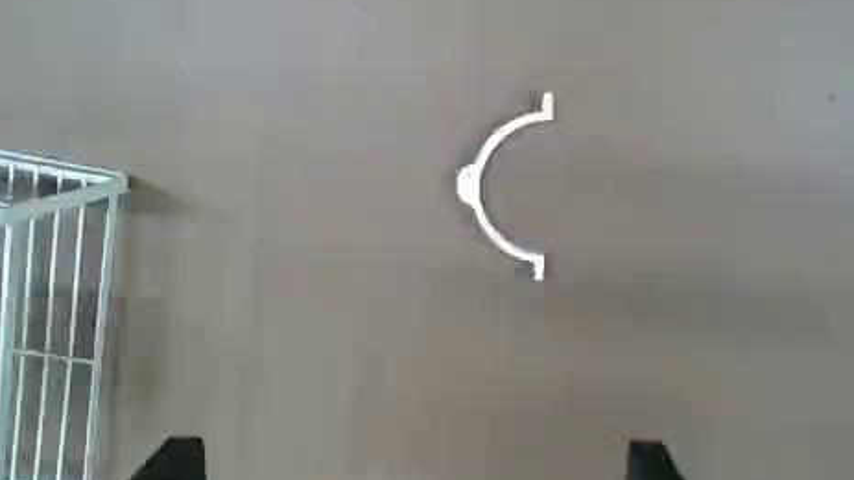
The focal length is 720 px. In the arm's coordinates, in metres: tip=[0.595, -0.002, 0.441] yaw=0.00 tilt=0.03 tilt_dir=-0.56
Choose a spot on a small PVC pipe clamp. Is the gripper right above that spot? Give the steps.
Small PVC pipe clamp: pixel (469, 185)
Going straight down, the gripper lands at: (445, 205)
Offset right in the image ~ 0.020 m
Offset up in the image ~ 0.016 m
Image right, in the arm's axes = (cos(yaw), sin(yaw)) = (cos(0.00), sin(0.00)) = (1.000, 0.000)
Image up, in the arm's axes = (-sin(yaw), cos(yaw)) = (0.000, 1.000)
Move = offset right * image right + offset up * image up = 0.020 * (1.000, 0.000) + 0.016 * (0.000, 1.000) = (0.020, 0.016) m
New position = tip + move = (0.595, -0.002) + (0.020, 0.016) = (0.615, 0.014) m
Distance to move = sqrt(0.020**2 + 0.016**2) = 0.026 m
Lined up (within 0.02 m)? 0.026 >= 0.02, so no
